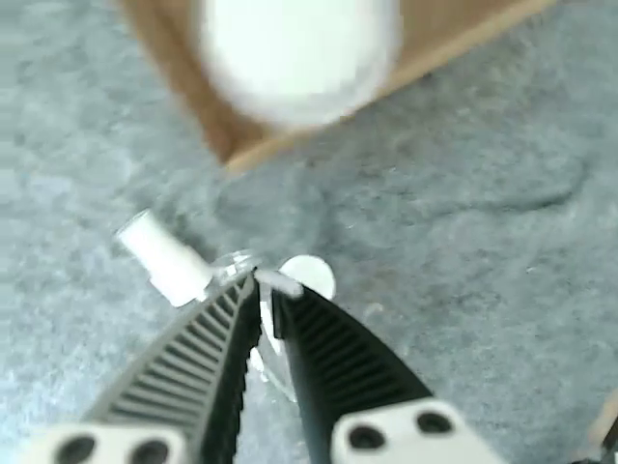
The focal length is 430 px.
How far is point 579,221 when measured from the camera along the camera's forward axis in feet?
0.679

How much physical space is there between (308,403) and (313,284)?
128 millimetres

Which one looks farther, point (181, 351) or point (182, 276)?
point (182, 276)

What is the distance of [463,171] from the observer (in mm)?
201

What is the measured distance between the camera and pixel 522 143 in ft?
0.652

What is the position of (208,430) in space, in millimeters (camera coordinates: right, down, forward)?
(-18, 35, 78)

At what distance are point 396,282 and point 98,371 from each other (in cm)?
16.0

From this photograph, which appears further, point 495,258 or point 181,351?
point 495,258

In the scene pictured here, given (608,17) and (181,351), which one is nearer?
(181,351)

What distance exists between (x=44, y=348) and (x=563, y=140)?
27.1 centimetres

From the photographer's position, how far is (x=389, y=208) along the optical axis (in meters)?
0.205

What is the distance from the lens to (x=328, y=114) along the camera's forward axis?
14.6 cm

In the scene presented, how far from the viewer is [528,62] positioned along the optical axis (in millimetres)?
189

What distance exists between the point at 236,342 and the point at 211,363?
0.010m

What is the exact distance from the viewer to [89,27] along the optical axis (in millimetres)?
182

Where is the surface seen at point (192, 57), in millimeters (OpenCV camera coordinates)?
(-47, -72, 178)

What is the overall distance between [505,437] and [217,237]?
192 mm

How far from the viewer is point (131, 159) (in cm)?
19.6

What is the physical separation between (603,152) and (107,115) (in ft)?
0.731

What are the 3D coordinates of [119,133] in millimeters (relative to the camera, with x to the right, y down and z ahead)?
(-83, -44, 193)

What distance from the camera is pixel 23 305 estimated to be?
0.711 ft
